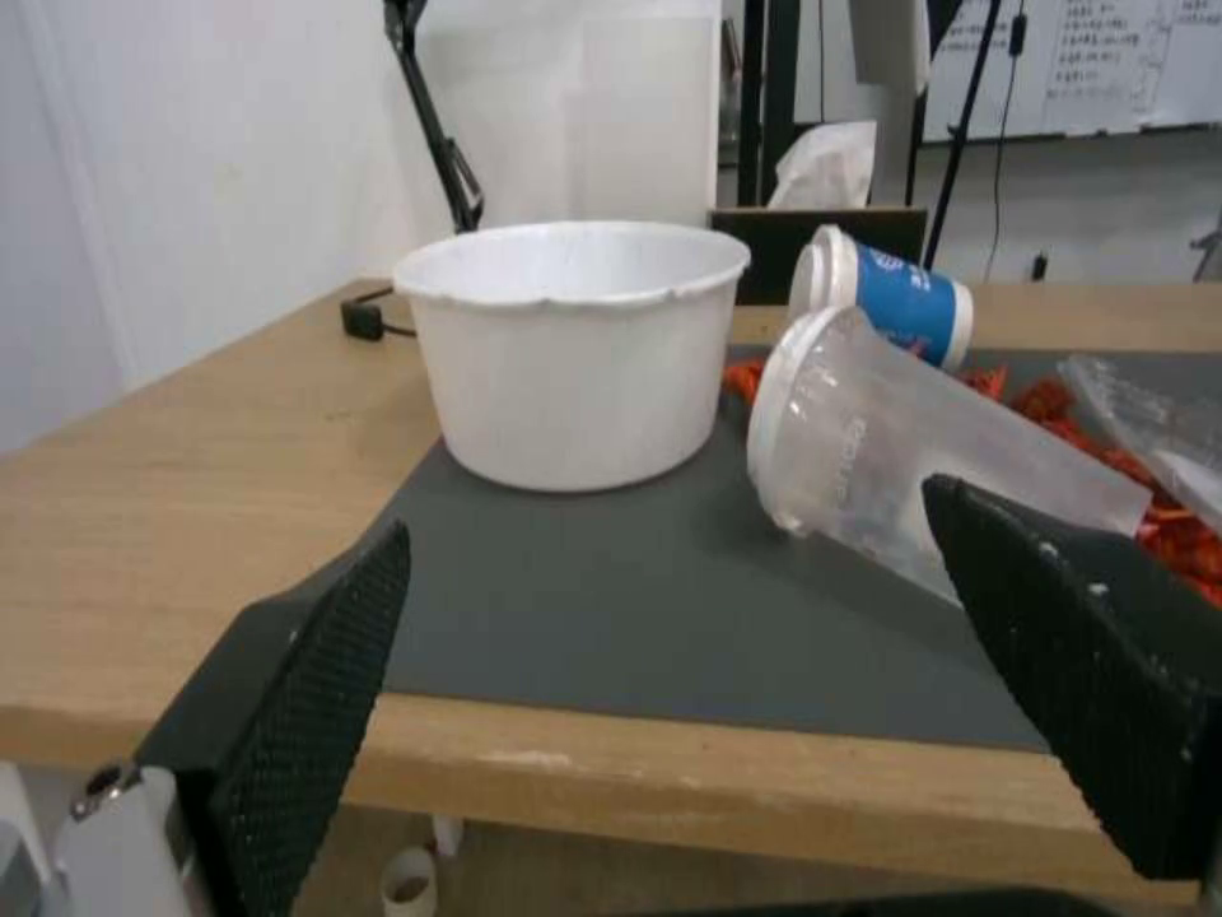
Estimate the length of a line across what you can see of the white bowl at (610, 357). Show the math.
Actual size: about 17.5 cm
Opposite edges: (424, 357), (723, 357)
Apparent size = 723 - 424 = 299 px
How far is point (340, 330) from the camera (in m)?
0.670
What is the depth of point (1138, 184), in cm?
238.2
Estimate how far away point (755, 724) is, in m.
0.222
